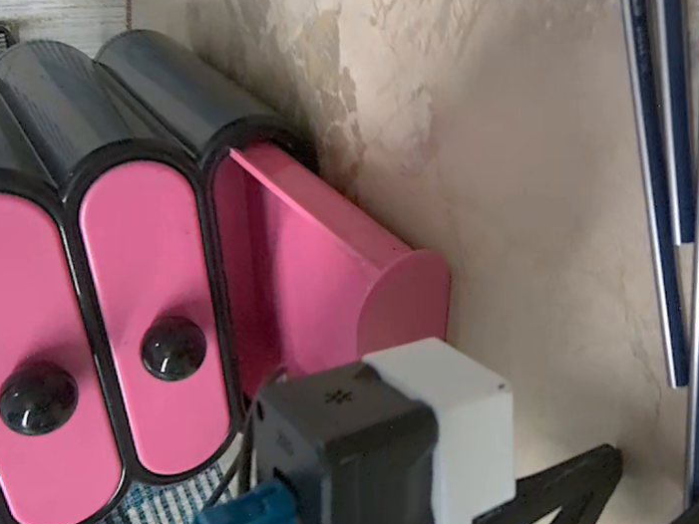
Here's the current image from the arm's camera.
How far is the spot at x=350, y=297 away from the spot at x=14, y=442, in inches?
7.1 inches
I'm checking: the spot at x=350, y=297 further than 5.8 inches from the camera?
yep
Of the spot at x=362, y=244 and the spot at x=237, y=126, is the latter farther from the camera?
yep
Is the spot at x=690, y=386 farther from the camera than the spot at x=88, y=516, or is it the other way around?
the spot at x=88, y=516
